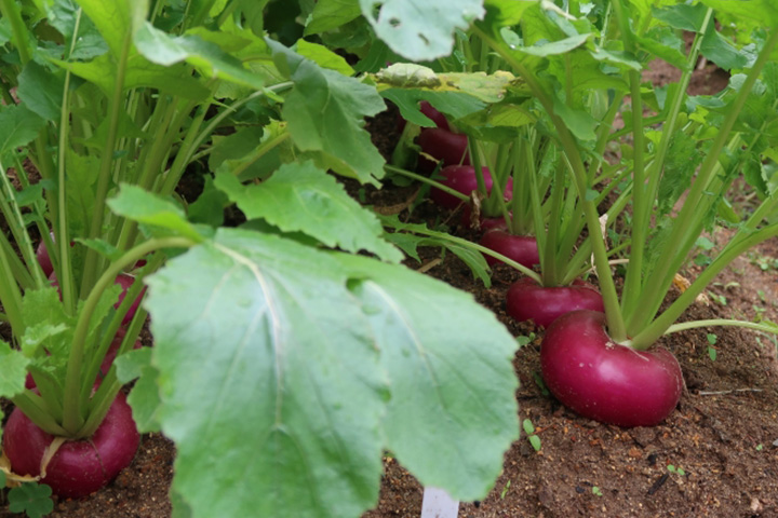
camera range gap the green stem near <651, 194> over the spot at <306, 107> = 14.5cm.
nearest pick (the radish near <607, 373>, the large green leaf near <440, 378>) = The large green leaf.
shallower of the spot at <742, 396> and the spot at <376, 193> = The spot at <742, 396>.
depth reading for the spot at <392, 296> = 46.3cm.
